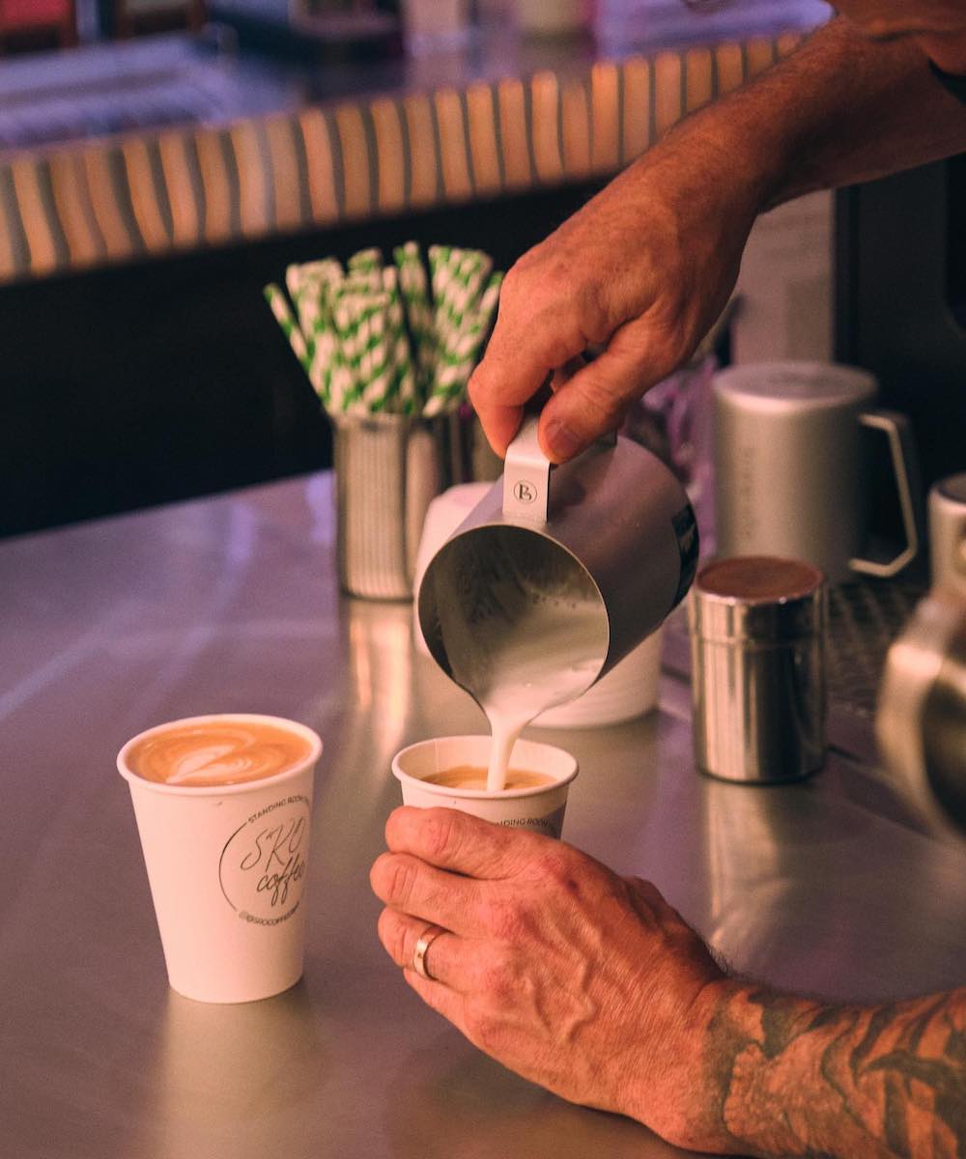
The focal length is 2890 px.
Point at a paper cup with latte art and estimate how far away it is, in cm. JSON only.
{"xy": [226, 847], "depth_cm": 101.5}
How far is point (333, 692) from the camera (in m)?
1.32
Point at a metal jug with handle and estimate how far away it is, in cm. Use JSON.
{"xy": [558, 567], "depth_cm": 110.0}
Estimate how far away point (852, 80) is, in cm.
127.2
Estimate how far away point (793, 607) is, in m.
1.18
